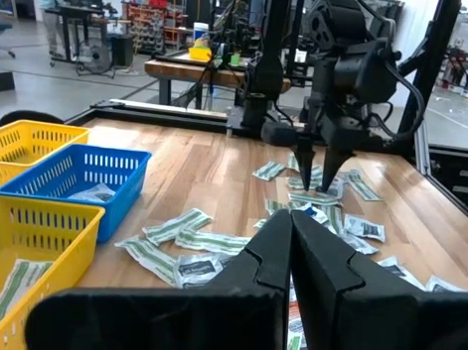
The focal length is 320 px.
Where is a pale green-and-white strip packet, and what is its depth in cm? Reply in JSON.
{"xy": [160, 234], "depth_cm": 37.8}
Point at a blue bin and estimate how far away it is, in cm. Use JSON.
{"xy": [84, 166], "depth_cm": 45.1}
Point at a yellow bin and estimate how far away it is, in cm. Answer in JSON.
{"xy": [7, 229], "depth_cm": 31.7}
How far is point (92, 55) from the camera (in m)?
4.407
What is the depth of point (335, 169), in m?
0.520
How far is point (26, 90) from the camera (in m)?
3.451
